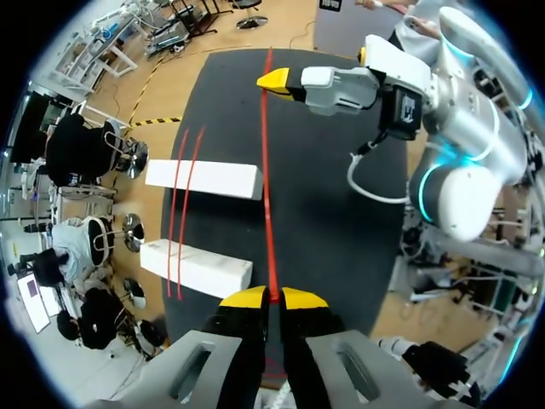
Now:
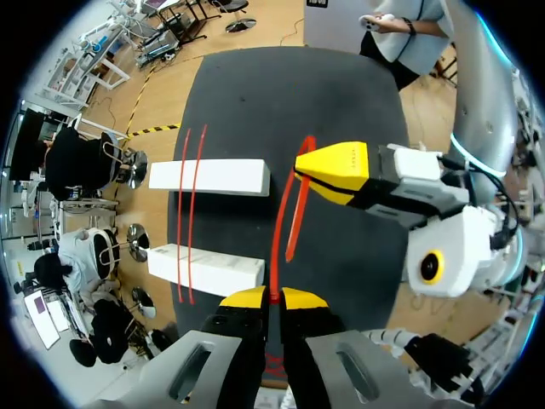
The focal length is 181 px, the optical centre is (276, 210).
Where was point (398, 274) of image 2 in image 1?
[386, 284]
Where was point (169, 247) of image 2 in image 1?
[162, 243]
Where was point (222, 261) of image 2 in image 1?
[211, 260]
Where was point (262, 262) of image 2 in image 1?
[250, 263]
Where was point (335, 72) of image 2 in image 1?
hidden
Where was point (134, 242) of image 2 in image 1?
[130, 232]
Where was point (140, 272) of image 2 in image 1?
[132, 262]
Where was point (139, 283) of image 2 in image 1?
[131, 273]
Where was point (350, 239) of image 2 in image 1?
[338, 248]
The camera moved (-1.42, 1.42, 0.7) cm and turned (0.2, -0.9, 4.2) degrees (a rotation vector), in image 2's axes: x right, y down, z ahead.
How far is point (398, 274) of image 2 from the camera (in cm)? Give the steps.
In image 1: (386, 284)
Lens distortion: too large to triangulate
Depth ≈ 40.6 cm
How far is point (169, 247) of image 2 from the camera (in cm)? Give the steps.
In image 1: (162, 243)
Lens distortion: too large to triangulate
Depth ≈ 41.2 cm
